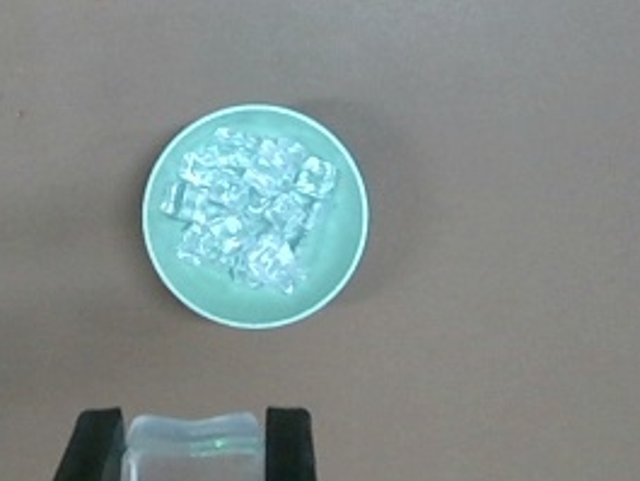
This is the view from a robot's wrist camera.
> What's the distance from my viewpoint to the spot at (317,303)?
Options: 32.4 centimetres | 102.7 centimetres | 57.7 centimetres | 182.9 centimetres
57.7 centimetres
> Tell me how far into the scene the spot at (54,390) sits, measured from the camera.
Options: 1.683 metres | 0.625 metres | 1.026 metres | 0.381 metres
0.625 metres
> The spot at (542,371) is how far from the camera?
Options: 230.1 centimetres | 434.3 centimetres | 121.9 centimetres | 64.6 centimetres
64.6 centimetres
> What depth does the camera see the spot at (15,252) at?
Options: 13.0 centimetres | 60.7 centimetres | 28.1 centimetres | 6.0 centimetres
60.7 centimetres
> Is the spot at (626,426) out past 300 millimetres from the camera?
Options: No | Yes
Yes
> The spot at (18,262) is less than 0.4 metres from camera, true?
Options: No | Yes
No
